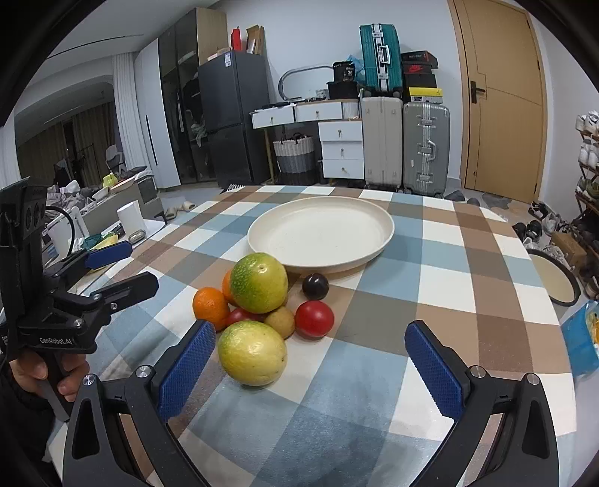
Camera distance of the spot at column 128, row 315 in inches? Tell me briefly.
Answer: Approximately 9.0 inches.
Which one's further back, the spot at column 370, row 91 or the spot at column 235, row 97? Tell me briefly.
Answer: The spot at column 235, row 97.
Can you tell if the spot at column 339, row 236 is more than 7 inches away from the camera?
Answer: yes
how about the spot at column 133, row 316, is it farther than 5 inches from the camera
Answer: yes
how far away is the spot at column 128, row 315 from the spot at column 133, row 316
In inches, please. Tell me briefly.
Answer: Straight line: 0.5 inches.
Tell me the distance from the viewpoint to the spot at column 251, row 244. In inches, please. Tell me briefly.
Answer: 11.2 inches from the camera.
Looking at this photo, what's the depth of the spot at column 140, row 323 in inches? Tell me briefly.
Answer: Somewhere near 8.5 inches.
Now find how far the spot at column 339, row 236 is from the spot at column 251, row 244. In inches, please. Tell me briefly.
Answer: Somewhere around 4.9 inches.
